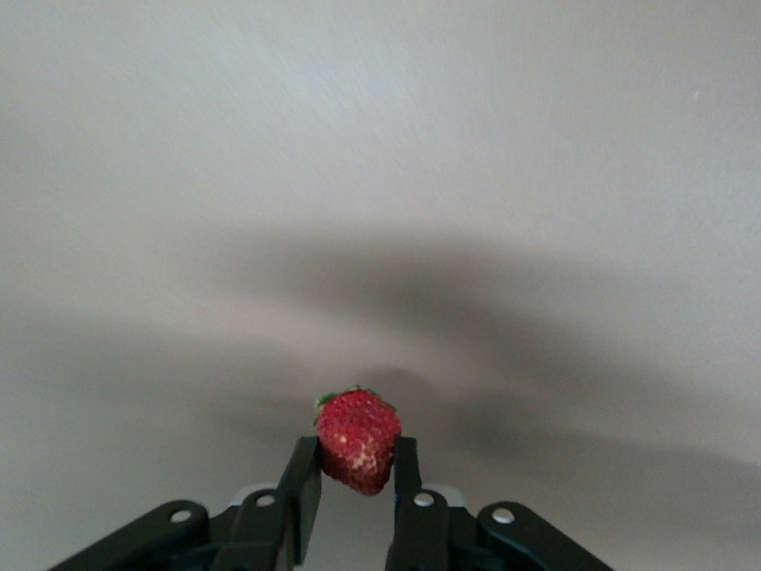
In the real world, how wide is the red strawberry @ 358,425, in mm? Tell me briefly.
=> Around 25 mm, I'd say.
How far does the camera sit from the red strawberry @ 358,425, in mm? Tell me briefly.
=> Close to 143 mm.
